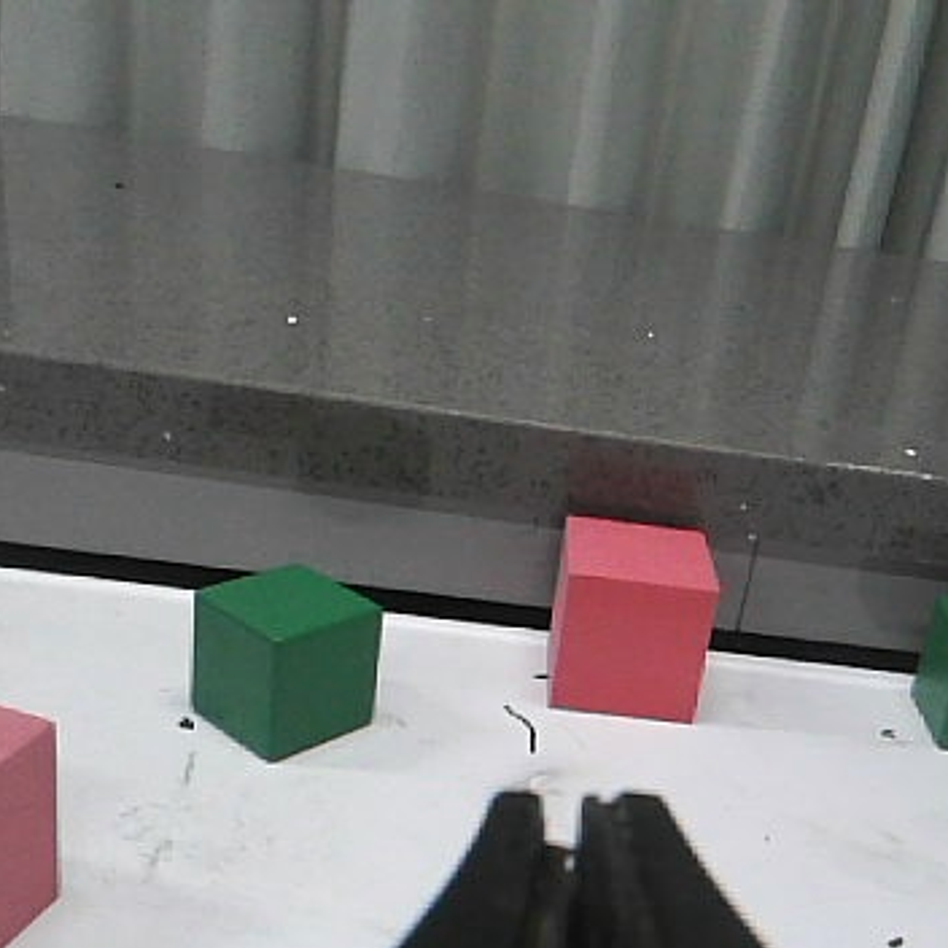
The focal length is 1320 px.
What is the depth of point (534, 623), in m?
0.59
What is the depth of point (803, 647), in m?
0.60
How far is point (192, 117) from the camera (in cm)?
109.5
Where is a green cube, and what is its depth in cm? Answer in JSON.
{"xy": [286, 645], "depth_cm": 44.5}
